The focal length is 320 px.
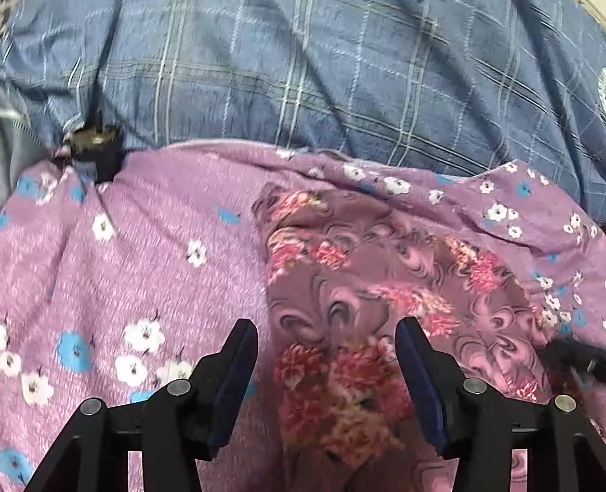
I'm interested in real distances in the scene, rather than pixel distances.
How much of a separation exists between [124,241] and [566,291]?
0.44m

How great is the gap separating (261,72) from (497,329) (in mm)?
307

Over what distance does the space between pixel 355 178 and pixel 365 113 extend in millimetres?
79

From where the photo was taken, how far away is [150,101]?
11.21 inches

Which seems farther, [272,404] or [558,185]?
[558,185]

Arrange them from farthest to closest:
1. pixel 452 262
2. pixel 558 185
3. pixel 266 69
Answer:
pixel 558 185 → pixel 266 69 → pixel 452 262

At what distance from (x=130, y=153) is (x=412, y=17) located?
0.34m

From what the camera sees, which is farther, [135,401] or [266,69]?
[266,69]

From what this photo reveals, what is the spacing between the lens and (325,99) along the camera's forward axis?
12.18 inches

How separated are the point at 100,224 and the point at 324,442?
8.51 inches

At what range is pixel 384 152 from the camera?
1.118ft

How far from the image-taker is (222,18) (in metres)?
0.26

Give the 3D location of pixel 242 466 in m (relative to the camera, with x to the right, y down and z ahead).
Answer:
(-0.032, 0.109, 0.132)

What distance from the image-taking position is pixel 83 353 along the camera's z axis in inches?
5.82

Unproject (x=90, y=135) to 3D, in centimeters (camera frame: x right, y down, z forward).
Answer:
(-22.7, -11.4, 27.4)

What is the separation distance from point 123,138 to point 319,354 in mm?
305

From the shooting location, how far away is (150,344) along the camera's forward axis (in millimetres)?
168

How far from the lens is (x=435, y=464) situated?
114 mm

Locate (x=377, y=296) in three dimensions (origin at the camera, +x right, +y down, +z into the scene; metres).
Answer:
(0.041, 0.028, 0.175)

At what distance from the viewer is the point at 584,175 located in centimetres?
37.2

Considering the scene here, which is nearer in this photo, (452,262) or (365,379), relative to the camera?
(365,379)

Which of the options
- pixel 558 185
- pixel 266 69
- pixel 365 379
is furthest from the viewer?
pixel 558 185

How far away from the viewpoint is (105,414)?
6.5 centimetres
